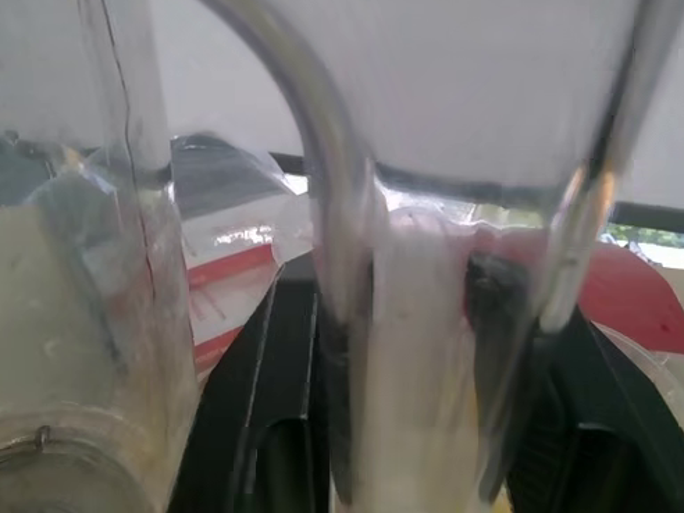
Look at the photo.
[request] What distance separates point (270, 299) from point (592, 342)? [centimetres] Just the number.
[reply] 4.2
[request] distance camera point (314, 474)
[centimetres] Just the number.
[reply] 6.4
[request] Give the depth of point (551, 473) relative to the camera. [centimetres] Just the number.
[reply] 6.8
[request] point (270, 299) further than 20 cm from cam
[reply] no
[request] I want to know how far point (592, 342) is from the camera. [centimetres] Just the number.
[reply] 7.3
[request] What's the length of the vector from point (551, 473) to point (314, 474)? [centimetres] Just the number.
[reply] 2.8
